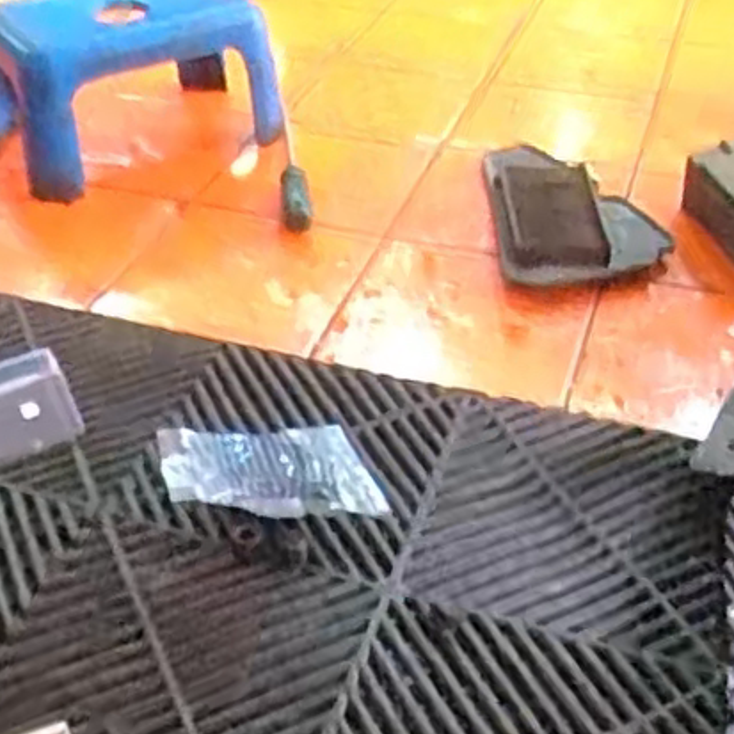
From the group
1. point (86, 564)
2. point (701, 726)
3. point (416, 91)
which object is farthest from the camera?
point (416, 91)

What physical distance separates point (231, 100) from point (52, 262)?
1.058 feet

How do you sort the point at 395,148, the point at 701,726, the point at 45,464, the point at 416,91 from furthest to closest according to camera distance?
the point at 416,91 → the point at 395,148 → the point at 45,464 → the point at 701,726

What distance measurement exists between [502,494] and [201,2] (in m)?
0.647

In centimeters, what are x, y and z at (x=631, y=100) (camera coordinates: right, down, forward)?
(32.9, -33.1, 132.1)

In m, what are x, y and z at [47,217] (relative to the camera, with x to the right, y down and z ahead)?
(-0.318, -0.149, 1.039)

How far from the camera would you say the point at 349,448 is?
735mm

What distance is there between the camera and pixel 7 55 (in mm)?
1034

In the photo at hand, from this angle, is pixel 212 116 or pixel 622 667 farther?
pixel 212 116

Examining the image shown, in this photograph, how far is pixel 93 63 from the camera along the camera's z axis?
38.91 inches

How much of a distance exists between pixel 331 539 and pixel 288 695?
115 millimetres

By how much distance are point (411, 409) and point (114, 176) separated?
48.3cm

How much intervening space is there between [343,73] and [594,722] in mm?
984

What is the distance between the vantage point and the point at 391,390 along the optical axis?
0.804m

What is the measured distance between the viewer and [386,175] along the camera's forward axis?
44.33 inches

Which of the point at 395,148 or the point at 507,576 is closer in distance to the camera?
the point at 507,576

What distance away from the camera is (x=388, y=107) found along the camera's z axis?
131.9 centimetres

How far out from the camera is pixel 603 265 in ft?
2.984

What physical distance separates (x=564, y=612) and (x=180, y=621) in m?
0.230

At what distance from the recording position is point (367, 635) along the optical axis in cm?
62.1

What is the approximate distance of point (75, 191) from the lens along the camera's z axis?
1.020 meters

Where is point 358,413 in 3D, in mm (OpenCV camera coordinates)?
(-7, 34, 780)

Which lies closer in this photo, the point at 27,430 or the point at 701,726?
the point at 701,726
